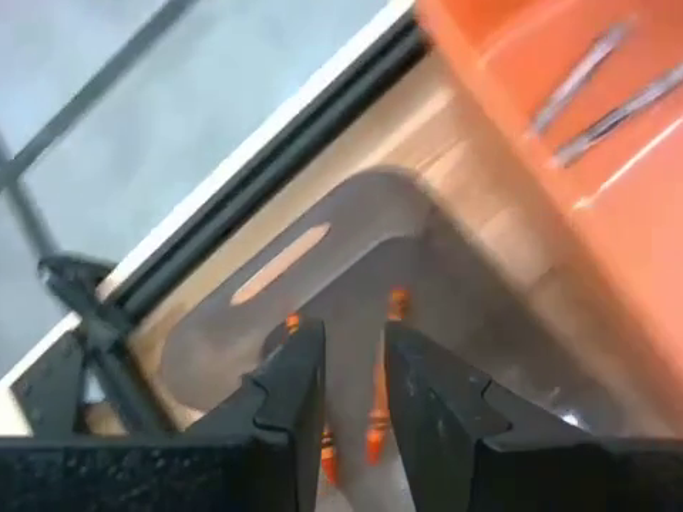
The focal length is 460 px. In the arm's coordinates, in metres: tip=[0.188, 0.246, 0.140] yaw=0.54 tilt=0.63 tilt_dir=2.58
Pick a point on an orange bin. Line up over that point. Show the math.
Orange bin: at (659, 198)
Where the gripper would land: (420, 349)
Error right in the image ≈ 0.117 m
Error up in the image ≈ 0.070 m
Image right, in the arm's axes = (cos(yaw), sin(yaw)) = (cos(0.54), sin(0.54)) = (0.858, 0.514)
Image up, in the arm's axes = (-sin(yaw), cos(yaw)) = (-0.514, 0.858)
Move = error right × image right + error up × image up = 0.117 × (0.858, 0.514) + 0.070 × (-0.514, 0.858) = (0.064, 0.120) m
New position = tip + move = (0.188, 0.246) + (0.064, 0.120) = (0.252, 0.366) m
Distance to move = √(0.064² + 0.120²) = 0.136 m
Lined up before the move (within 0.02 m)? 0.136 ≥ 0.02, so no
